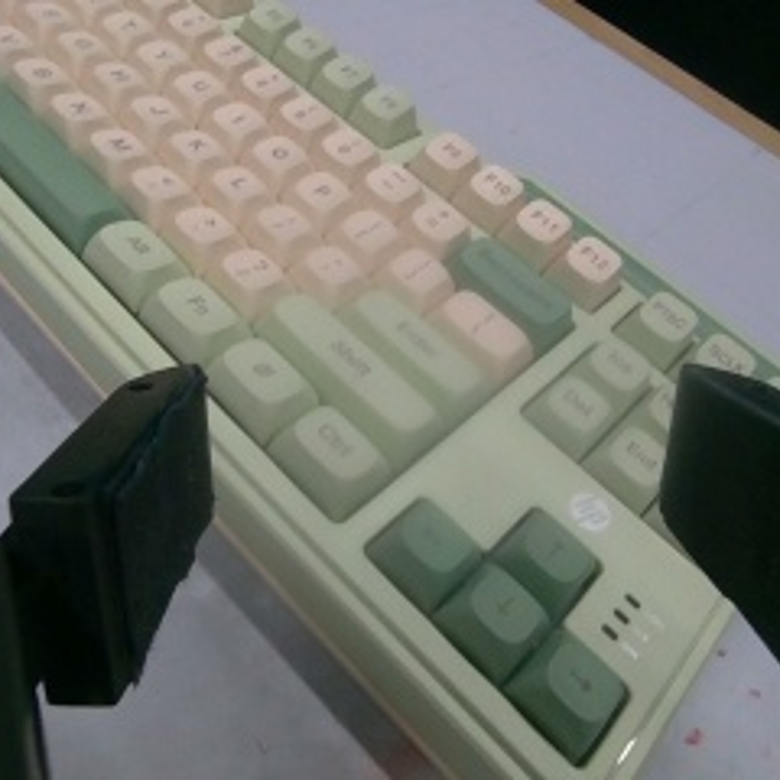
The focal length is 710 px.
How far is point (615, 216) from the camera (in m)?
0.302
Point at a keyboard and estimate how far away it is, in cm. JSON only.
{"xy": [222, 209], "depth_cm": 19.3}
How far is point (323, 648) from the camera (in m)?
0.153
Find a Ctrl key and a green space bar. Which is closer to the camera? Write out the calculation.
Ctrl key: at (333, 463), depth ~ 14.9 cm
Green space bar: at (21, 147), depth ~ 18.3 cm
Depths: 14.9 < 18.3
Closer: Ctrl key
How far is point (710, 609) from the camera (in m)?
0.157
